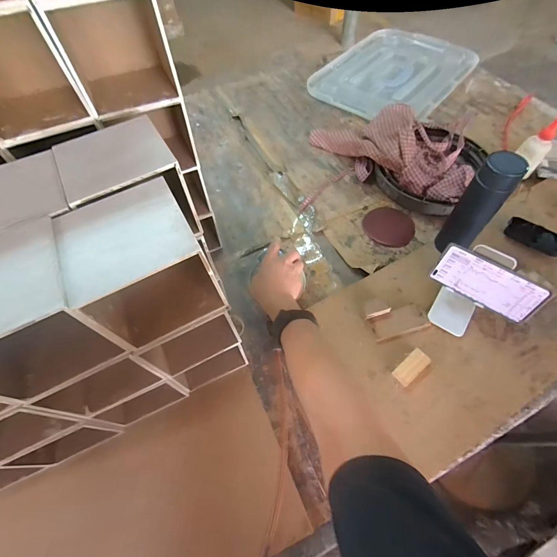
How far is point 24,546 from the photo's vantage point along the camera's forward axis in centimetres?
42.0

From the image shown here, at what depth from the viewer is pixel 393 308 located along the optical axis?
55.6cm

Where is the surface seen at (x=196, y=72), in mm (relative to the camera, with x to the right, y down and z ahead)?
(-592, -1491, 2160)

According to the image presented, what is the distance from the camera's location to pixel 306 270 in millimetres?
640

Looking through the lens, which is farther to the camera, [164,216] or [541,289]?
[541,289]

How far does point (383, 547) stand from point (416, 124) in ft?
2.657

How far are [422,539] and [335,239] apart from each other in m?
0.555

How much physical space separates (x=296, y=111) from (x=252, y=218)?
0.470 meters

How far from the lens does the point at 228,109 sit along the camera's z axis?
953mm

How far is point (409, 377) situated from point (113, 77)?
2.105 ft

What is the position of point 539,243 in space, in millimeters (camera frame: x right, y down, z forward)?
(543, -73, 620)

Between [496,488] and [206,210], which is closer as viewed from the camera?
[206,210]

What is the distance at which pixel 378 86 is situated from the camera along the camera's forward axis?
1002 mm

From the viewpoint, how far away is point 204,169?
81.4 cm

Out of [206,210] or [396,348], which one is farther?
[206,210]

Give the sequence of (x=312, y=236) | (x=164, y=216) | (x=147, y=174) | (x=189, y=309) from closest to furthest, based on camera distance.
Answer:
(x=164, y=216) → (x=147, y=174) → (x=189, y=309) → (x=312, y=236)

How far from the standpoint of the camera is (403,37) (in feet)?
3.899

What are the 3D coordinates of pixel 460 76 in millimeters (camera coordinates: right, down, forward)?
(631, -701, 1034)

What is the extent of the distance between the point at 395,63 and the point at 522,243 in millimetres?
858

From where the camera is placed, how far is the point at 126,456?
47.7 cm

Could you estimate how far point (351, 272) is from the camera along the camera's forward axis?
0.629m

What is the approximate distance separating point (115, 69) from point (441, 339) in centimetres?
67.0

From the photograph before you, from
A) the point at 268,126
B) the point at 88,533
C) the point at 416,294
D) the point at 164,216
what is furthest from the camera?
the point at 268,126
